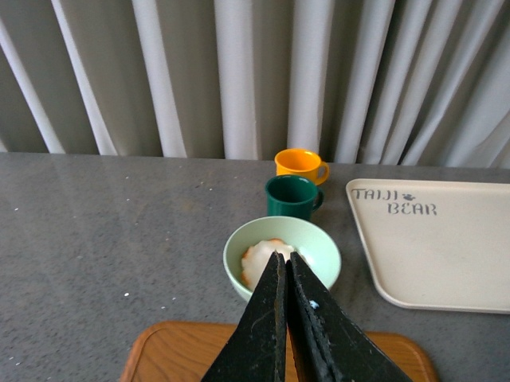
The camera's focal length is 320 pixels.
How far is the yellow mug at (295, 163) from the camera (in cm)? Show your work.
True size ≈ 9.9 cm
Edges: (275, 158), (328, 171)
Apparent size = √((328 − 275)² + (171 − 158)²) = 55 px
Depth = focal length × true size / apparent size = 320 × 9.9 / 55 = 57.6 cm
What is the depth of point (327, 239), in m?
0.382
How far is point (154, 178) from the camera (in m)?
0.599
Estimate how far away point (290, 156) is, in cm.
55.9
